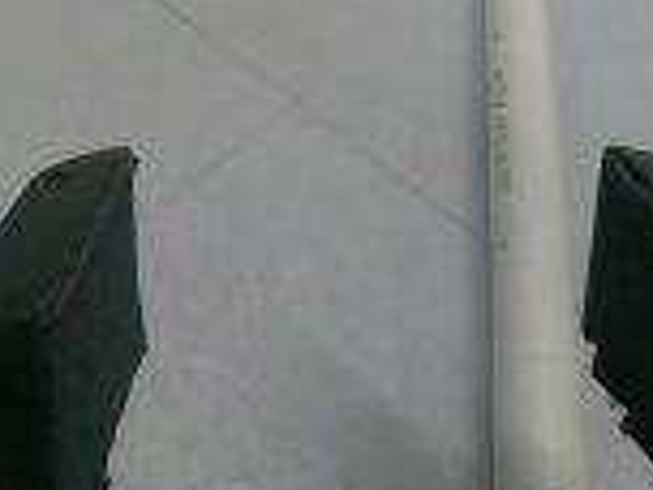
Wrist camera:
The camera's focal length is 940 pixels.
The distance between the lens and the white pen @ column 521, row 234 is 0.15 m.
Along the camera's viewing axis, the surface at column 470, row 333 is 0.15 m out.
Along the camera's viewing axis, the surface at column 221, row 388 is 0.15 m out.
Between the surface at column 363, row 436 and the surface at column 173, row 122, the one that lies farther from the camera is the surface at column 173, row 122.
